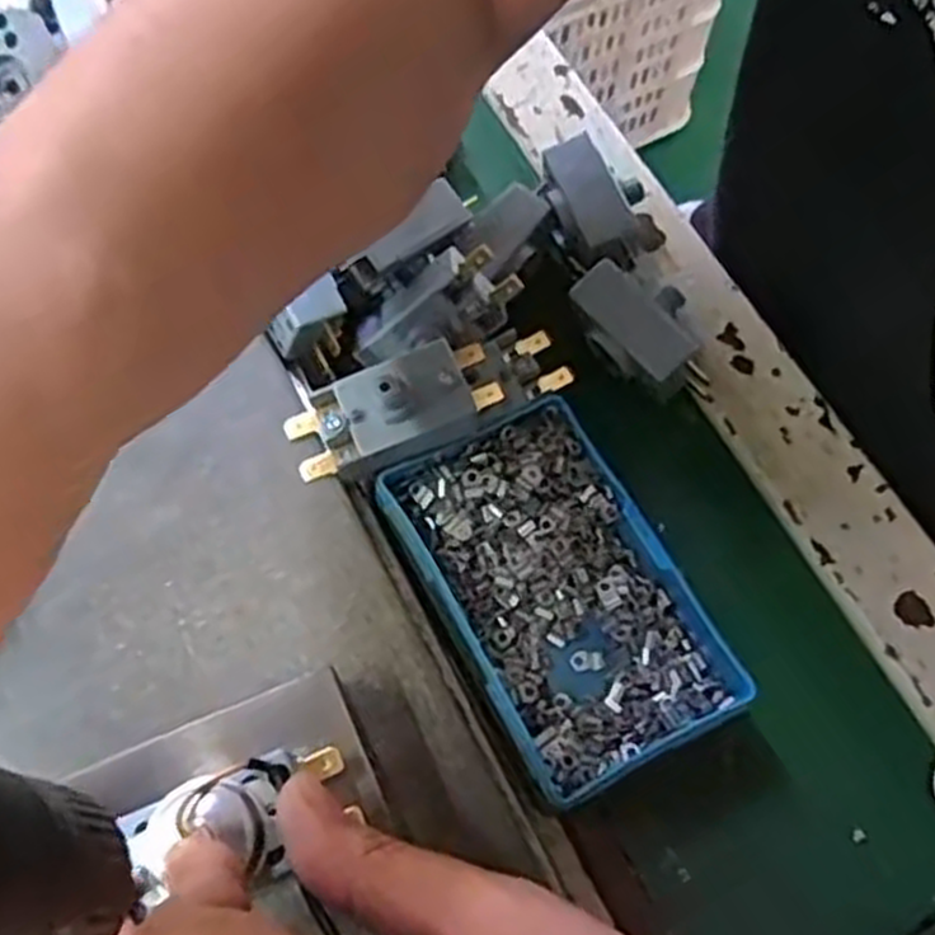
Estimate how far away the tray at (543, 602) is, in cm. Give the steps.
Edge pixels: (474, 434), (659, 755)
Real span: about 11.9 cm
Apparent span = sqrt((659 - 474)^2 + (755 - 434)^2) = 370 px
Focal length: about 980 px
Distance from the camera = focal length * real span / apparent span = 980 * 11.9 / 370 = 31.5 cm
